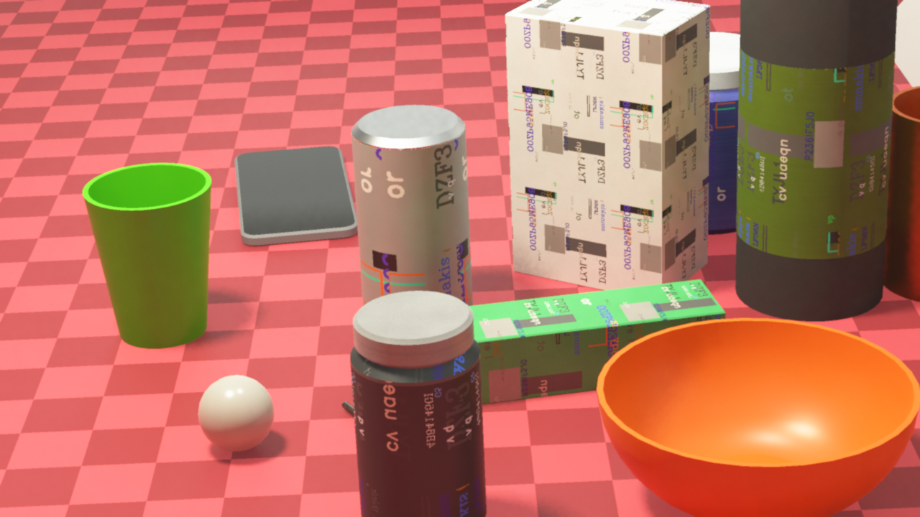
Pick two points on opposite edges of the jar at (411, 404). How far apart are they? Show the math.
Actual size ~ 6.0 cm
Opposite edges: (354, 407), (482, 402)
Size in the image = sqrt((482 - 354)**2 + (407 - 402)**2) = 128 px
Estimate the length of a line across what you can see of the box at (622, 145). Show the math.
Actual size ~ 12.0 cm
Opposite edges: (509, 145), (708, 145)
Size in the image = 708 - 509 = 199 px
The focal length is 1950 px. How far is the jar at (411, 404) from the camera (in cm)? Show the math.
Depth = focal length * actual size / size in the image = 1950 * 6.0 / 128 = 91.4 cm
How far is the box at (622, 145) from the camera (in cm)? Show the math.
Depth = focal length * actual size / size in the image = 1950 * 12.0 / 199 = 117.6 cm
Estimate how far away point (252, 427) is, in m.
1.01
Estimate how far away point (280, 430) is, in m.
1.05
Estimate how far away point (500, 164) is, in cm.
139.8
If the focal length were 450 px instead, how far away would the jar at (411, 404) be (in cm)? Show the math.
Depth = focal length * actual size / size in the image = 450 * 6.0 / 128 = 21.1 cm
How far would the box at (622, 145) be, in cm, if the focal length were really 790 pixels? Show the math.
Depth = focal length * actual size / size in the image = 790 * 12.0 / 199 = 47.6 cm
